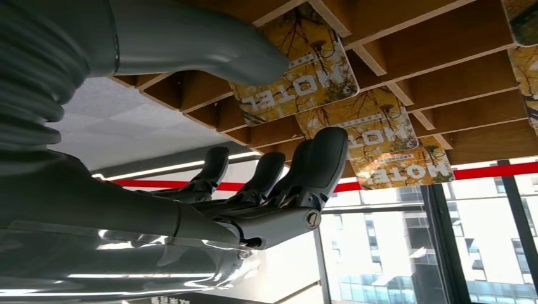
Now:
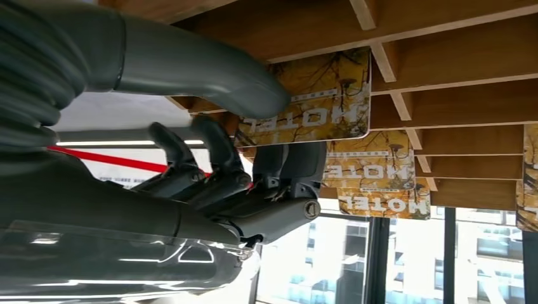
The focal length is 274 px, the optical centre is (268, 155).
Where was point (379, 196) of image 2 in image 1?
[396, 166]
